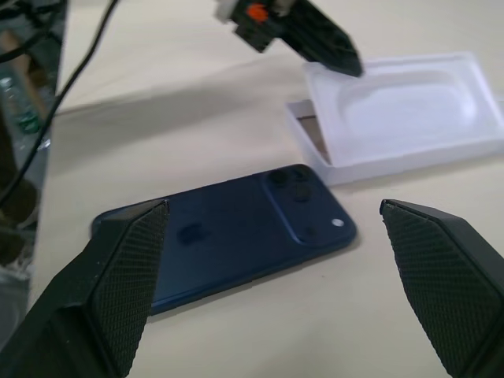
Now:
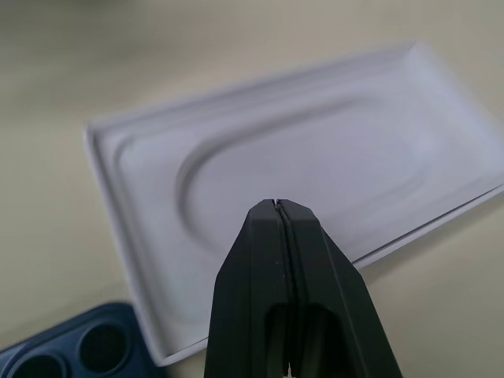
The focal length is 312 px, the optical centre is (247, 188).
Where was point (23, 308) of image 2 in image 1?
[253, 164]
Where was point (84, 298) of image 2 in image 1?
[280, 162]
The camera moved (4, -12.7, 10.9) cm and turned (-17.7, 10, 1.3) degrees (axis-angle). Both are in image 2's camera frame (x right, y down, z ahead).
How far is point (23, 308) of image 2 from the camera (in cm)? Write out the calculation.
Same point in image 1: (253, 164)
Lens distortion: small
Without the rotation = (253, 164) rotated by (17.7, -10, -1.3) degrees = (194, 61)
Shift in y = 61 - 308 = -247 px
Pixels from centre = 61 - 188 = -127 px
Depth = (focal length * move down - pixels from centre * move ahead) / shift = (312 * (-12.7) - (-127) * 10.9) / (-247) = (-3962.4 - (-1384.3)) / (-247) = -2578.1 / (-247) = 10.4 cm
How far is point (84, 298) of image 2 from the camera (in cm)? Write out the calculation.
Same point in image 1: (280, 162)
Lens distortion: small
Without the rotation = (280, 162) rotated by (17.7, -10, -1.3) degrees = (224, 59)
Shift in y = 59 - 298 = -239 px
Pixels from centre = 59 - 188 = -129 px
Depth = (focal length * move down - pixels from centre * move ahead) / shift = (312 * (-12.7) - (-129) * 10.9) / (-239) = (-3962.4 - (-1406.1)) / (-239) = -2556.3 / (-239) = 10.7 cm
